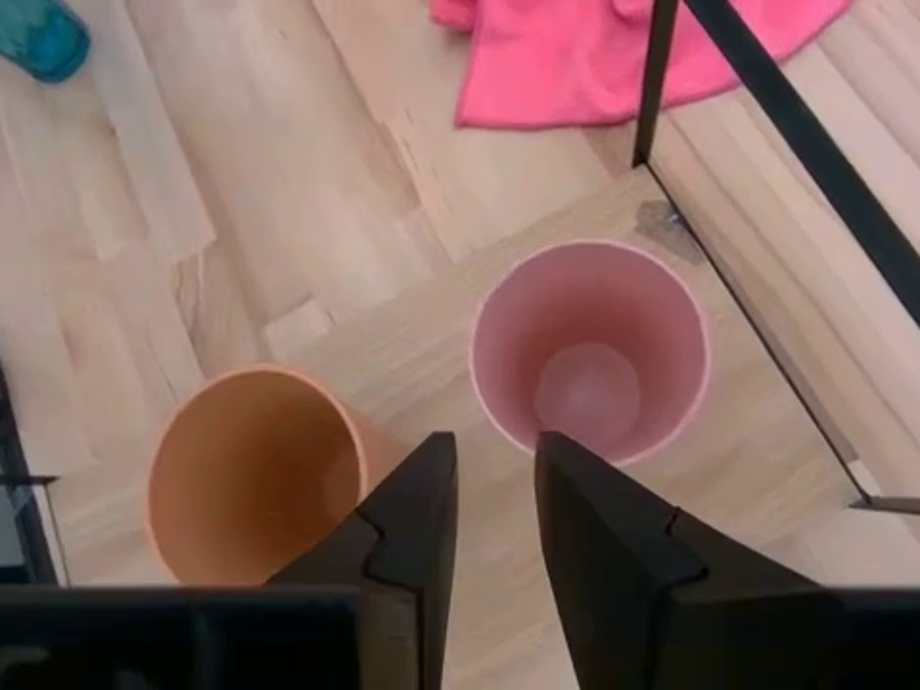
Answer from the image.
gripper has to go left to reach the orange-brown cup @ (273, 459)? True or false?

true

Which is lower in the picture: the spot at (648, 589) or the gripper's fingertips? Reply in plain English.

The spot at (648, 589) is lower in the picture.

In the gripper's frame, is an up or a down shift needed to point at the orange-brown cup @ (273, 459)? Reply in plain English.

To aim directly at the orange-brown cup @ (273, 459), the end effector must shift, in its own frame, down.

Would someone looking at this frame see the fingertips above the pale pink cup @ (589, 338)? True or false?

False.

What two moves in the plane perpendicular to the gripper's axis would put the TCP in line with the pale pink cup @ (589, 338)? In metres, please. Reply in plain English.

To line the gripper up with the pale pink cup @ (589, 338) in its own frame, it should move 0.060 m to the right and 0.047 m down.

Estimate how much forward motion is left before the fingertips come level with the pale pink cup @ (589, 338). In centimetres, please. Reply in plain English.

Along the gripper's pointing direction, the pale pink cup @ (589, 338) lies ahead of the fingertips by 19.8 cm.

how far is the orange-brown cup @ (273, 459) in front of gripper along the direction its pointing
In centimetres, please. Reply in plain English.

Along where the gripper points, the separation between its tips and the orange-brown cup @ (273, 459) is 15.2 cm.

